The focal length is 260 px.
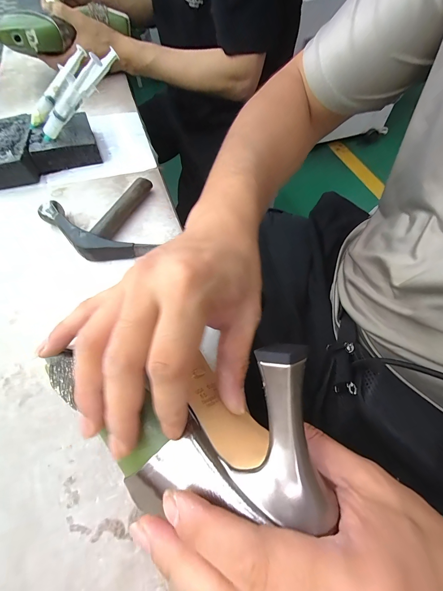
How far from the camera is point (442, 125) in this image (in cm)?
20.2

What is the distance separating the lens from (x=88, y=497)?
0.20m

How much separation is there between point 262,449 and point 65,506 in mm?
165

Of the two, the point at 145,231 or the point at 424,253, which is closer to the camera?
the point at 424,253

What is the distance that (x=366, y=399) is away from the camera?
26.4 centimetres

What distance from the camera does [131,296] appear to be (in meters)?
0.14

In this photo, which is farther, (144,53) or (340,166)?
(340,166)

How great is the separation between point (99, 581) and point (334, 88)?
442 mm

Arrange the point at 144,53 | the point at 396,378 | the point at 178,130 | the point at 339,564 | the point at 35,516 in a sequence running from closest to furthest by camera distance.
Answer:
the point at 339,564, the point at 35,516, the point at 396,378, the point at 144,53, the point at 178,130

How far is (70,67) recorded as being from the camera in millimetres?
390

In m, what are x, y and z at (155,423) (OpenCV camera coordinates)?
(-0.040, 0.077, 0.158)

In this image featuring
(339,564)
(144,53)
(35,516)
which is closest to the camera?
(339,564)

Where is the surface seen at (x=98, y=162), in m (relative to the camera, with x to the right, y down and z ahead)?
(-0.183, -0.199, 0.390)

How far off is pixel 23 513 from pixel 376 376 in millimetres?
328

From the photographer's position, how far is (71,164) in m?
0.38

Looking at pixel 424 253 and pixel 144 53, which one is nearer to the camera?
pixel 424 253

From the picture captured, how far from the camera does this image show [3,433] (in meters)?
0.22

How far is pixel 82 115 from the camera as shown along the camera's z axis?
16.12 inches

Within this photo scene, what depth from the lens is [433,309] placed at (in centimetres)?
22.8

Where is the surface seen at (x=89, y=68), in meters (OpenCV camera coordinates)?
(-0.161, -0.278, 0.320)

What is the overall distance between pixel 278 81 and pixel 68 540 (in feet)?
1.48

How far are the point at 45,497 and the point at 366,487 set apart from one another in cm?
22.6

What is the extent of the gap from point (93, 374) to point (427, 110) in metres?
0.33
